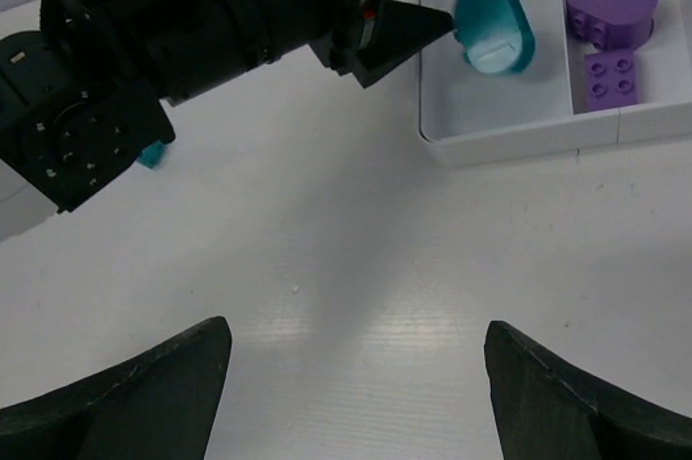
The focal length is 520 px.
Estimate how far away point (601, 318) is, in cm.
33.7
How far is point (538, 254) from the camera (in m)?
0.36
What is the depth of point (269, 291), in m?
0.44
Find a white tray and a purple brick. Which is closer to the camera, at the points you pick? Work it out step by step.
White tray: at (478, 118), depth ≈ 40.1 cm
Purple brick: at (609, 1), depth ≈ 35.0 cm
Comparison: 35.0 < 40.1
Closer: purple brick
